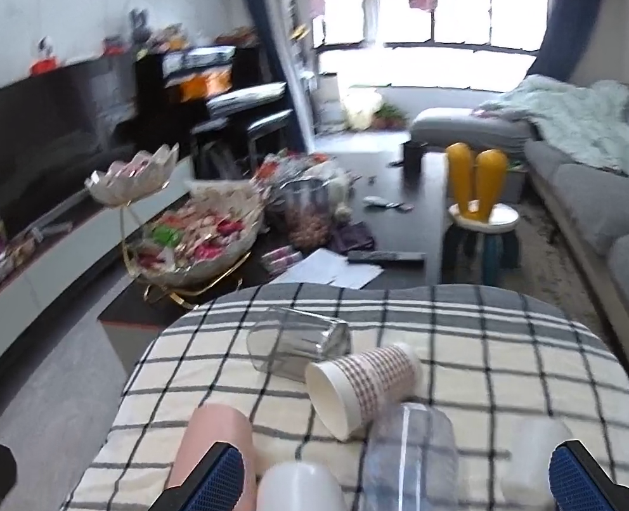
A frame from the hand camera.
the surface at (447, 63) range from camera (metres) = 3.971
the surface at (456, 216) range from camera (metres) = 1.307
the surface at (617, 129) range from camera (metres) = 1.559
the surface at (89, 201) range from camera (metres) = 1.845
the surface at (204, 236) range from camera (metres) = 0.767
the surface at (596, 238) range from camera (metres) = 0.960
